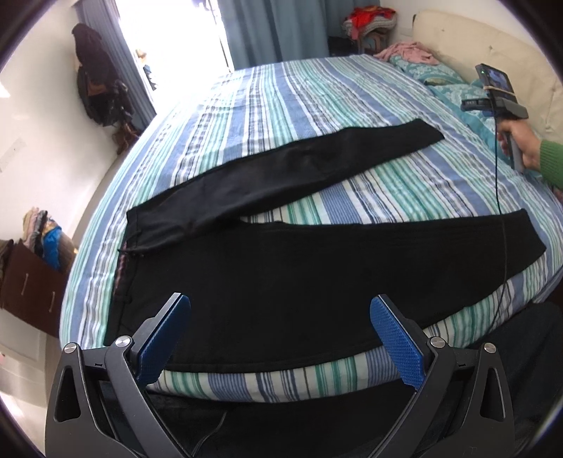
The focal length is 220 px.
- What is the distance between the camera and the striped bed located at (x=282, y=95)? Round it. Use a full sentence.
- The estimated depth of the striped bed located at (x=282, y=95) from the camera is 78 centimetres.
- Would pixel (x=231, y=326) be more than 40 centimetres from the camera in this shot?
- no
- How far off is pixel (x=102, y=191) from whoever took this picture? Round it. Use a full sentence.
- Pixel (x=102, y=191) appears at a camera distance of 153 centimetres.
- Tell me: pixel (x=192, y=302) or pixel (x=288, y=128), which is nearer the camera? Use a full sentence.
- Comparing pixel (x=192, y=302) and pixel (x=288, y=128), the smaller distance from the camera belongs to pixel (x=192, y=302).
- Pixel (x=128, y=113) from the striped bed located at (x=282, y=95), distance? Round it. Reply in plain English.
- Straight-line distance, pixel (x=128, y=113) to the striped bed located at (x=282, y=95): 196 centimetres.
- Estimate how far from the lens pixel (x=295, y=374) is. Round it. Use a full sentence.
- The depth of pixel (x=295, y=374) is 22 centimetres.
